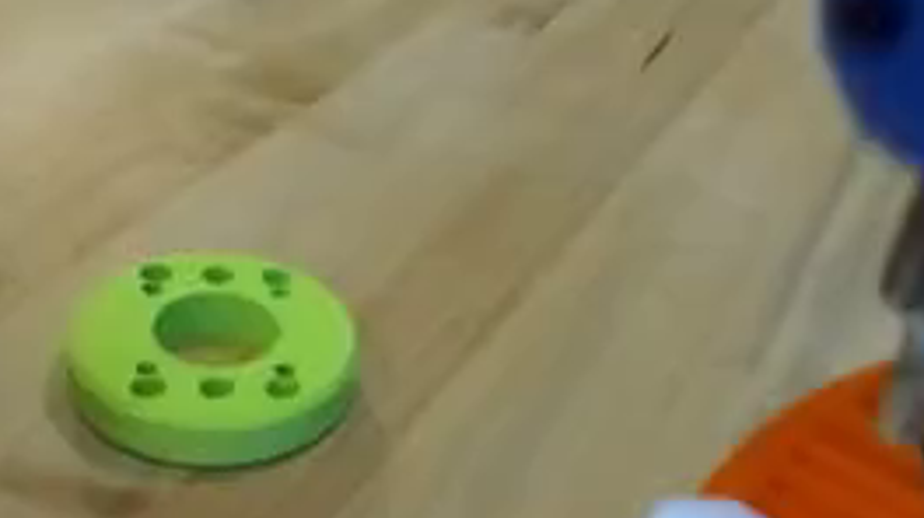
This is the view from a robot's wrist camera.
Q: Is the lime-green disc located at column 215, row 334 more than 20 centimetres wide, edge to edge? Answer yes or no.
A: no
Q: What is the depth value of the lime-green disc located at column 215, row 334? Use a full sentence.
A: From the viewpoint of this photo, the lime-green disc located at column 215, row 334 is 41.2 centimetres away.
